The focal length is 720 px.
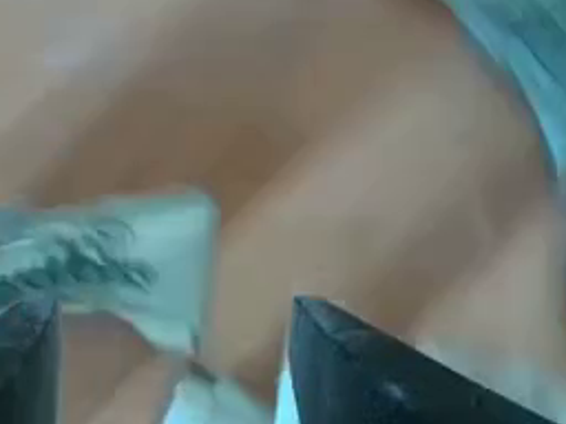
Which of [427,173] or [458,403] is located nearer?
[458,403]

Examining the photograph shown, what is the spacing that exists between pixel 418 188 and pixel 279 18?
0.146 ft

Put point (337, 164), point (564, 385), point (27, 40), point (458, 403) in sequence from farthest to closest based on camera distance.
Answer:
point (564, 385) > point (337, 164) > point (27, 40) > point (458, 403)

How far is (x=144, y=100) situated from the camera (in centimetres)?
12.9

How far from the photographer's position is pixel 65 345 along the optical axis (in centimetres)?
13.4

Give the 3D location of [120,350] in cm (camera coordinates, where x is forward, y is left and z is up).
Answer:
(13.8, 3.2, -2.7)

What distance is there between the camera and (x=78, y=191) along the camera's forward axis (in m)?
0.128

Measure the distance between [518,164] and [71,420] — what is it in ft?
0.341

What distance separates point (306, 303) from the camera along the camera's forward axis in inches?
4.34

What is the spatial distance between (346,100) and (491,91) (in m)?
0.030

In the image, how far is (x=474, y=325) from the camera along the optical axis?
6.44 inches

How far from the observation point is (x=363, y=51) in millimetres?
142

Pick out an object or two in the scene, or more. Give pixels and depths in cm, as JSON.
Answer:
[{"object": "packet", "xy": [60, 257], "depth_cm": 12.1}]

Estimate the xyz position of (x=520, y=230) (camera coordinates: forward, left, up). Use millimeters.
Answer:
(162, -47, -4)

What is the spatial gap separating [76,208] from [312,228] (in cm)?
4.7

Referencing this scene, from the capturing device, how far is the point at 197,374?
14.4 centimetres

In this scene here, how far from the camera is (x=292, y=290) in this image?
0.148m

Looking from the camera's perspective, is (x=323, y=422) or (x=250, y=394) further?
(x=250, y=394)
